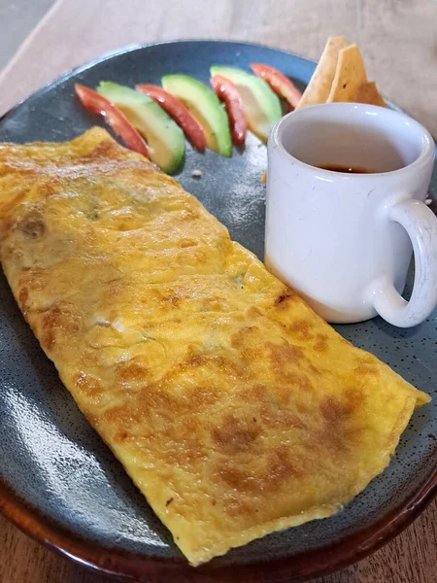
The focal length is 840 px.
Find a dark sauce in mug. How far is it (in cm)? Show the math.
Pixel: (347, 169)
Endpoints: (318, 166), (374, 171)
Span in pixels = √((374 - 318)² + (171 - 166)²) = 56 px
Physical span ≈ 2.5 cm
Depth = focal length × physical span / span in pixels = 840 × 2.5 / 56 = 37.5 cm
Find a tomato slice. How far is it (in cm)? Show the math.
Pixel: (112, 118)
Endpoints: (75, 84), (148, 153)
Span in pixels = √((148 - 75)² + (153 - 84)²) = 100 px
Physical span ≈ 5.7 cm
Depth = focal length × physical span / span in pixels = 840 × 5.7 / 100 = 47.9 cm
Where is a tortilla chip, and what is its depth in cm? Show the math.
Pixel: (323, 73)
Endpoints: (304, 106), (340, 36)
Span in pixels = √((340 - 304)² + (106 - 36)²) = 79 px
Physical span ≈ 4.0 cm
Depth = focal length × physical span / span in pixels = 840 × 4.0 / 79 = 42.5 cm
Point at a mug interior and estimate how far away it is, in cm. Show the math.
Pixel: (353, 136)
Endpoints: (280, 132), (427, 142)
Span in pixels = √((427 - 280)² + (142 - 132)²) = 147 px
Physical span ≈ 6.5 cm
Depth = focal length × physical span / span in pixels = 840 × 6.5 / 147 = 37.1 cm
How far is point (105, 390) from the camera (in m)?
0.325
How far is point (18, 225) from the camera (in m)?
0.377
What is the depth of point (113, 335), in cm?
33.8
